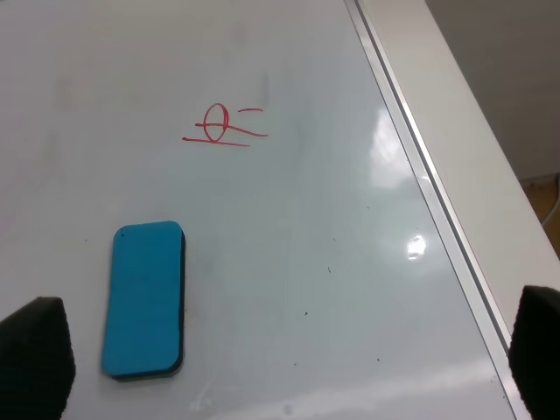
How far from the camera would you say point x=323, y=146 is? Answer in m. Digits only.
0.465
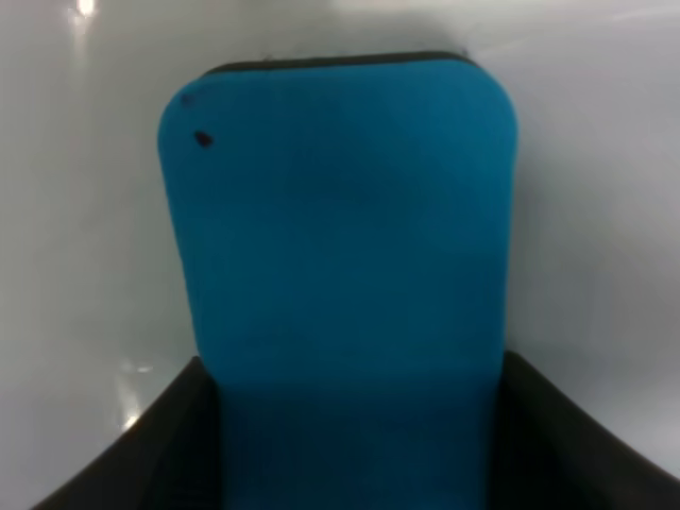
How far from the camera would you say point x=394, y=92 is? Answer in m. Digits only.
0.093
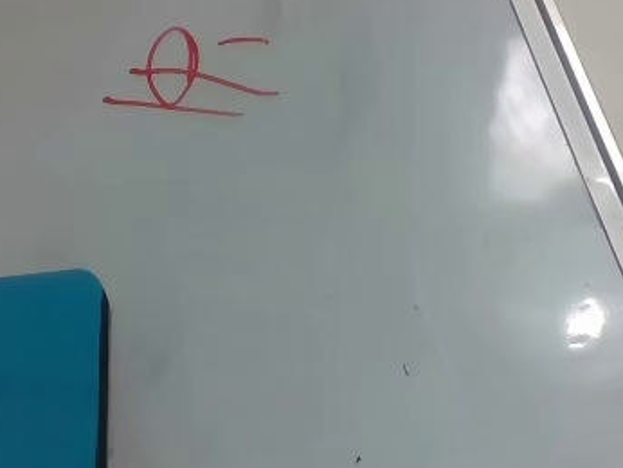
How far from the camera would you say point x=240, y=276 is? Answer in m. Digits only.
0.420
